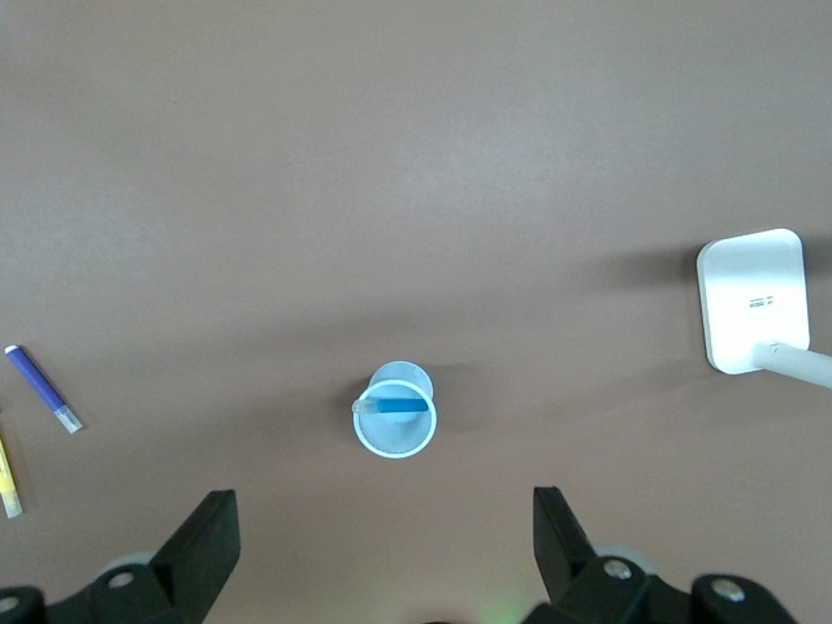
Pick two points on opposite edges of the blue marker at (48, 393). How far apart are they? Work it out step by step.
Actual size ≈ 13.1 cm
Edges: (10, 346), (77, 429)
Size in pixels = √((77 - 10)² + (429 - 346)²) = 107 px
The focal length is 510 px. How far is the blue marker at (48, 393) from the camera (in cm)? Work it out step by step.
Distance = focal length · actual size / size in pixels = 510 · 13.1 / 107 = 62.4 cm
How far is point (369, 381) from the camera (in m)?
0.641
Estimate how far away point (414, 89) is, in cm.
58.3
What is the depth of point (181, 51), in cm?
57.8
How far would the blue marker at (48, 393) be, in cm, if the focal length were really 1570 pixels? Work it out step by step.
Distance = focal length · actual size / size in pixels = 1570 · 13.1 / 107 = 192.2 cm
